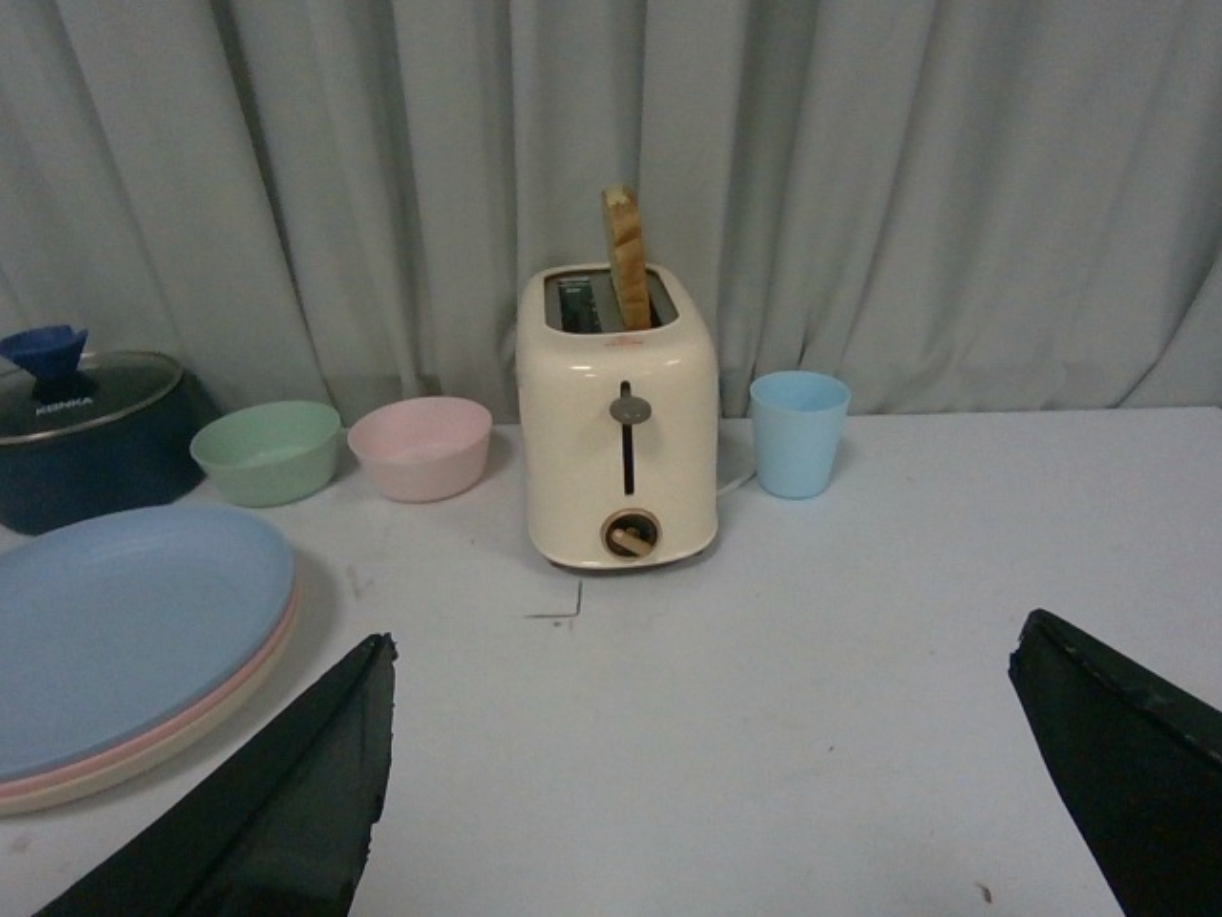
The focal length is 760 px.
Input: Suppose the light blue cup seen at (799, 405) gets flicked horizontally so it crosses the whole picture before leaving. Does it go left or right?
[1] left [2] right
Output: [1]
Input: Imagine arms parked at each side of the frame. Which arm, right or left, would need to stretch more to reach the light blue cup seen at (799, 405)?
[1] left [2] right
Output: [1]
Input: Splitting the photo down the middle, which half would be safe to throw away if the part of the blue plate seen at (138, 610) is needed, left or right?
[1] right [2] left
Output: [1]
